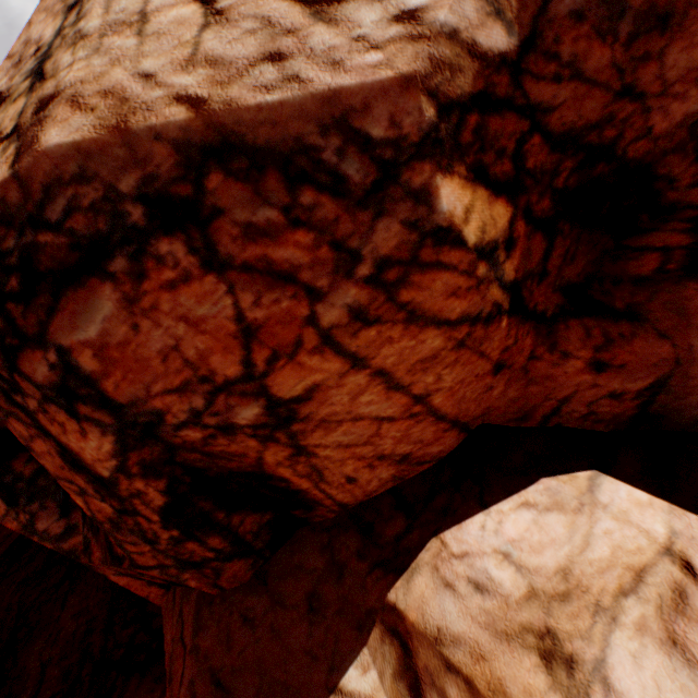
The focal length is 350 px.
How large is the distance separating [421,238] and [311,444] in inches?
96.8

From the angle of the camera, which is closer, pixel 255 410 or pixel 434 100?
pixel 434 100

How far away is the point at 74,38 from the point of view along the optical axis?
3318 millimetres

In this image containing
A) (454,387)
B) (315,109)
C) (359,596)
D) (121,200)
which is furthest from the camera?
(359,596)

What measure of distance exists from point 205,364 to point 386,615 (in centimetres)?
332

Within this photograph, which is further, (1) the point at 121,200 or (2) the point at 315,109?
(1) the point at 121,200

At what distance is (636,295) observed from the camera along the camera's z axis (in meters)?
4.13

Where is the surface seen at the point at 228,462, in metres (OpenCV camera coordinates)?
(-1.41, 1.34, 4.09)

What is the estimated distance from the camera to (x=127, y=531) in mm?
4531

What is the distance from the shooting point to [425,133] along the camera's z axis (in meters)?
2.81

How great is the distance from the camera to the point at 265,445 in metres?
3.86

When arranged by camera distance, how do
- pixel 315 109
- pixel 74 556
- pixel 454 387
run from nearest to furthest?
1. pixel 315 109
2. pixel 454 387
3. pixel 74 556

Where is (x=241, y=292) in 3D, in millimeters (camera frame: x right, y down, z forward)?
(-982, -514, 3191)

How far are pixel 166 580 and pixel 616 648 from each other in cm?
612

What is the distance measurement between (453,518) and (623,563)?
1573mm

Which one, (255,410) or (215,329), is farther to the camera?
(255,410)

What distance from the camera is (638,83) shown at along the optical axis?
131 inches

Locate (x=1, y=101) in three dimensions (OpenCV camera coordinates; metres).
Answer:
(-3.62, -2.57, 3.63)

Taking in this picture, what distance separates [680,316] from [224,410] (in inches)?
199

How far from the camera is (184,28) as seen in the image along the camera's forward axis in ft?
10.2

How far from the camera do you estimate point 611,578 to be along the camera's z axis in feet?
9.70

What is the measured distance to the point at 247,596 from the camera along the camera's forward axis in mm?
4902

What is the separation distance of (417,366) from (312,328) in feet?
3.70
